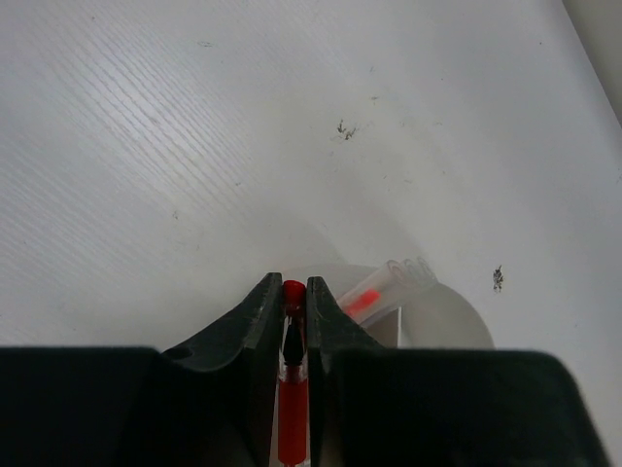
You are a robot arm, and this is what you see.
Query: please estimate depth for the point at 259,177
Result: Depth: 23.4 cm.
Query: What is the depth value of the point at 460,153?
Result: The camera is 31.2 cm from the point at 460,153.
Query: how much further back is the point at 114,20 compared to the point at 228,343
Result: by 11.4 cm
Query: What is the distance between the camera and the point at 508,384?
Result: That's 3.2 cm.
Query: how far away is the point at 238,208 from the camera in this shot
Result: Somewhere near 22.9 cm.
